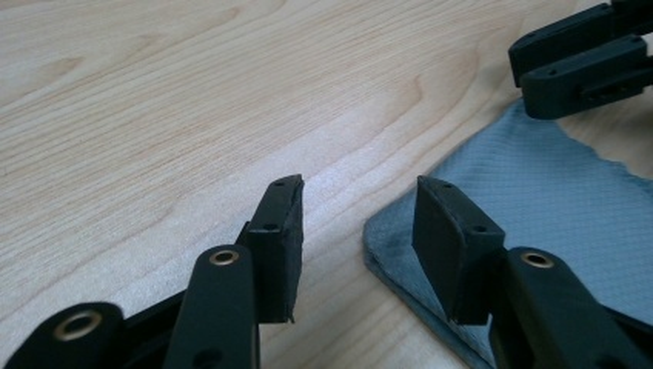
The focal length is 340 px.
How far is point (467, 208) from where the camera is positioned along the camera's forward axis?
7.8cm

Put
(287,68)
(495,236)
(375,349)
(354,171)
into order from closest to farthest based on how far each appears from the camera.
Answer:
(495,236)
(375,349)
(354,171)
(287,68)

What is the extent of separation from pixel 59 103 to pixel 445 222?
0.159 metres

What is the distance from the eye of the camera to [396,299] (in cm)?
11.5

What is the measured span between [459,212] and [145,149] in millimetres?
119

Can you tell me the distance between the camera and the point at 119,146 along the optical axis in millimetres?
132

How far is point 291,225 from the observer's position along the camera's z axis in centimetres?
8.2

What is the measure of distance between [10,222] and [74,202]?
0.019 meters

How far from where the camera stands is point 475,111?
0.169 meters

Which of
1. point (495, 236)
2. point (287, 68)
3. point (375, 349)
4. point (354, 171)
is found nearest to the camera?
point (495, 236)

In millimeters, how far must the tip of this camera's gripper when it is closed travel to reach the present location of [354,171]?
30

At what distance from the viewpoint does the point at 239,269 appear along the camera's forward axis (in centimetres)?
6.5

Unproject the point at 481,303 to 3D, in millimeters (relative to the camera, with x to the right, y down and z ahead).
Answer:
(33, 26, 71)

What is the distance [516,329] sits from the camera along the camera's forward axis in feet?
0.204

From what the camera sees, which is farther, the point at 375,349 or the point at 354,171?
the point at 354,171

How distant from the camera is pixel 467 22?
0.695ft

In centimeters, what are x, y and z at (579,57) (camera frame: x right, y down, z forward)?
(10.4, -5.2, 13.6)

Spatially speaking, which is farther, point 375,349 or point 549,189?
point 549,189

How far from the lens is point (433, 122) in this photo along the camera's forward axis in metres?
0.161

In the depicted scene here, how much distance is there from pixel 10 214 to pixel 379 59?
0.171 m

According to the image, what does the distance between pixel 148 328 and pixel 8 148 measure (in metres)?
0.116

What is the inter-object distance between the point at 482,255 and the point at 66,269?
0.400 feet

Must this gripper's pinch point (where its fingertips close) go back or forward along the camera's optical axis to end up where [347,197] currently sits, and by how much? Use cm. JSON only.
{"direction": "forward", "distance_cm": 2.0}

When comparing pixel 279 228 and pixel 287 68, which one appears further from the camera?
pixel 287 68

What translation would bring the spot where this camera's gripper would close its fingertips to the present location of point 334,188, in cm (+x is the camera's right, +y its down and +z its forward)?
(-0.6, -0.6, 2.1)

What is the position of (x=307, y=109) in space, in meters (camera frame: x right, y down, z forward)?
(-0.009, -0.035, 0.155)

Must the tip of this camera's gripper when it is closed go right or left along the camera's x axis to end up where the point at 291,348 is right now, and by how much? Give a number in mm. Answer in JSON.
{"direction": "left", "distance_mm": 20}
